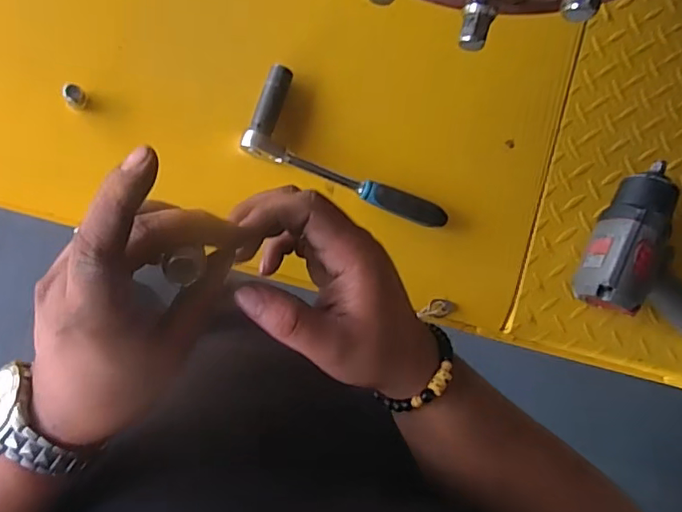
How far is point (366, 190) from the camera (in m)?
0.579
